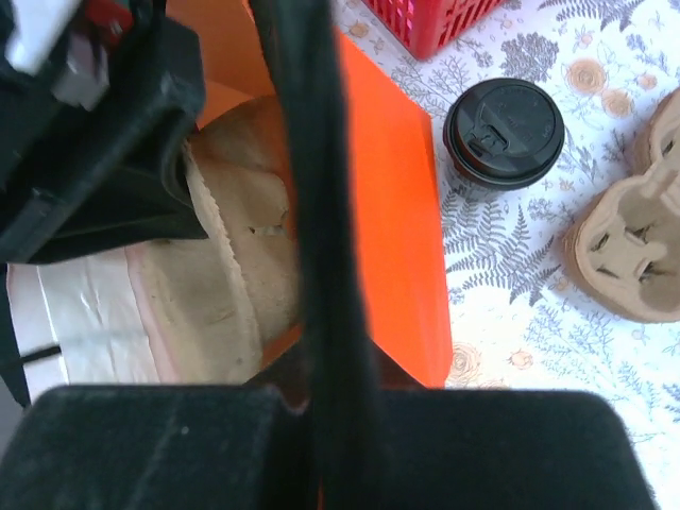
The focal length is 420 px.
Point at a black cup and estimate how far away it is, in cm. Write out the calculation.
Position in the image: (504, 128)
Edge pixels: (443, 134), (564, 134)
Size in the image = 564 - 443 = 121 px
True size ~ 8.8 cm
Depth = focal length * true size / size in the image = 420 * 8.8 / 121 = 30.5 cm
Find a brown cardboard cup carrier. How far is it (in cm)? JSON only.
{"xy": [622, 249], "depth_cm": 36.5}
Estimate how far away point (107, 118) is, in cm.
9.0
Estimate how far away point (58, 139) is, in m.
0.100
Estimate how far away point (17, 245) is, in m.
0.122
